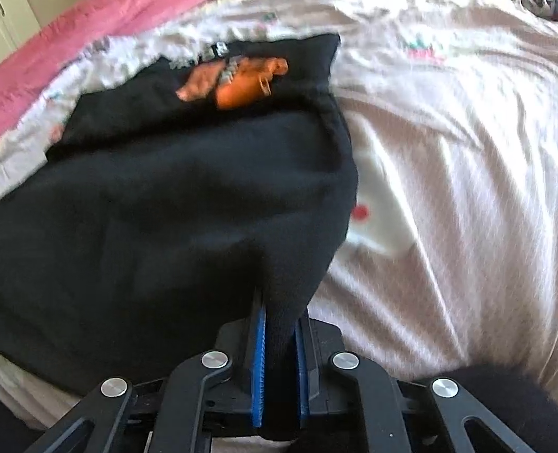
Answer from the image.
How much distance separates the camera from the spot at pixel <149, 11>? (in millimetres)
818 millimetres
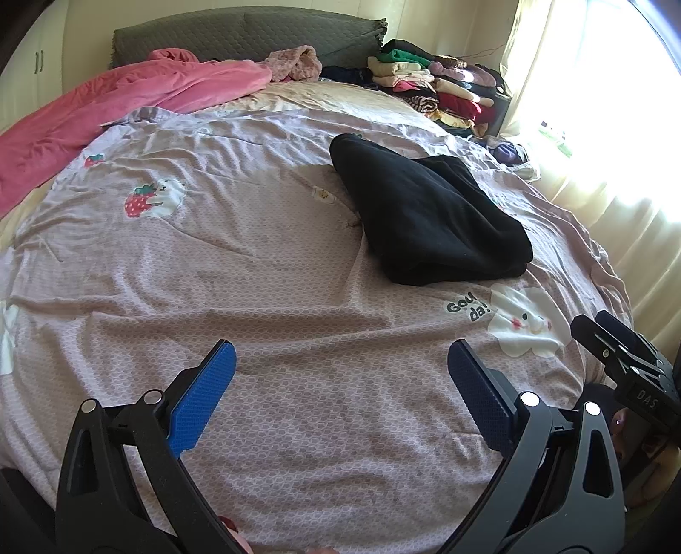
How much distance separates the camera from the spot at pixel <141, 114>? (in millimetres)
458 millimetres
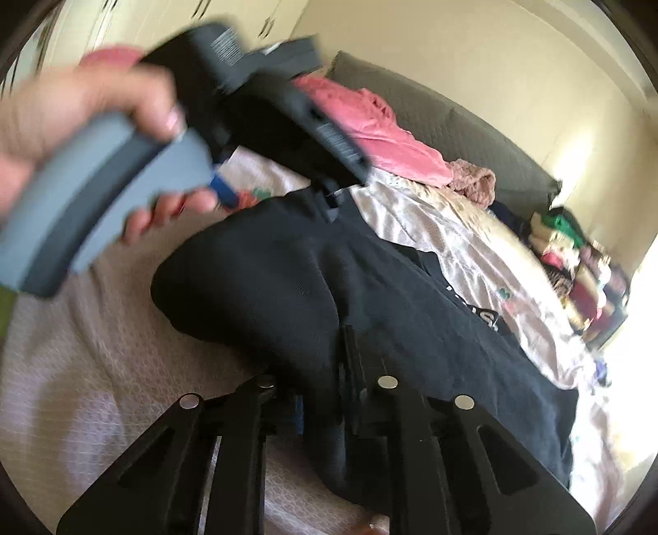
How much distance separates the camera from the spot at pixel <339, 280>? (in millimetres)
155 millimetres
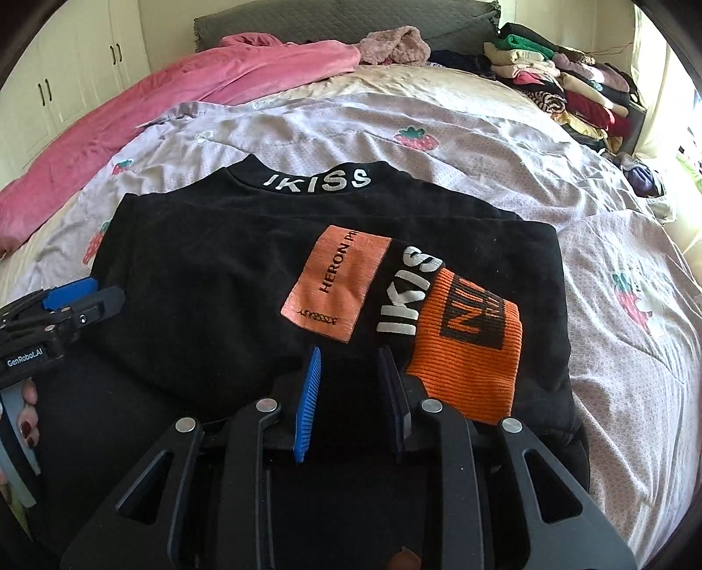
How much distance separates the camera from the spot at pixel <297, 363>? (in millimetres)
119 millimetres
